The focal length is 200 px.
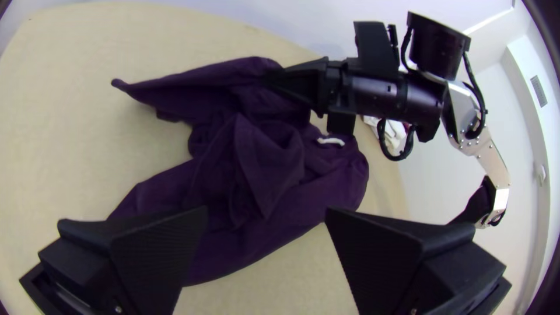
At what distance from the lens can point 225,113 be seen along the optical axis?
231 millimetres

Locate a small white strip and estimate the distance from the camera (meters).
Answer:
(331, 141), 0.398 meters

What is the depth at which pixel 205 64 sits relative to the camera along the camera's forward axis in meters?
0.303

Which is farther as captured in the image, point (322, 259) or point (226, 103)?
point (322, 259)

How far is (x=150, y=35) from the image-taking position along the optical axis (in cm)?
25.4

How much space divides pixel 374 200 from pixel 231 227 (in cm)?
43.3

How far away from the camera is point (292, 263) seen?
28.0 centimetres

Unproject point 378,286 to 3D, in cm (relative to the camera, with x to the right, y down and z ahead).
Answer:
(4.2, 4.7, 5.6)

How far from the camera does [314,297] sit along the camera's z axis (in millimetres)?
279

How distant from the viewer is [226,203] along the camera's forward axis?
0.212 metres

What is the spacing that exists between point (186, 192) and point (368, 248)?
0.548 ft

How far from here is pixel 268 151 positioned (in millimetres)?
179

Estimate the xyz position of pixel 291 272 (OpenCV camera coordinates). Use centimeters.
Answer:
(3.9, 17.0, 27.2)

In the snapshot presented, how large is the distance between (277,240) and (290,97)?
0.579ft

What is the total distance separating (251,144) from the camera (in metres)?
0.177

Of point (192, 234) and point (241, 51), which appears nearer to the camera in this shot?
point (192, 234)

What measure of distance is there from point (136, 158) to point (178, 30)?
0.260m

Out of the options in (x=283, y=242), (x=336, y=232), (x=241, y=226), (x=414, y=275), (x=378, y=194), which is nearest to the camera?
(x=414, y=275)
